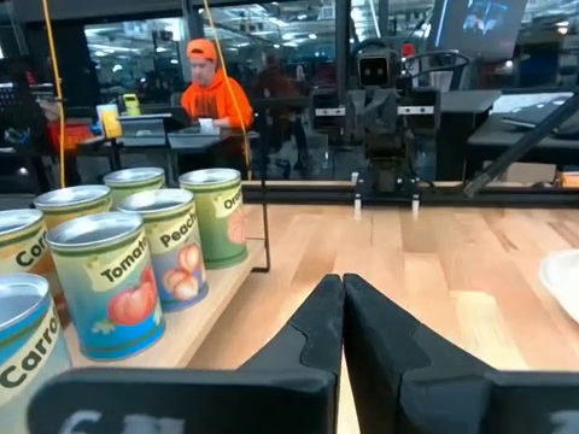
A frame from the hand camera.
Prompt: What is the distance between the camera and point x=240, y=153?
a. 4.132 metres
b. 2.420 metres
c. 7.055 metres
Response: b. 2.420 metres

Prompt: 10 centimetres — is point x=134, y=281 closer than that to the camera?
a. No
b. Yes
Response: a. No

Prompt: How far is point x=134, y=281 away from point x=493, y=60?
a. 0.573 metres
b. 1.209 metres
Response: b. 1.209 metres

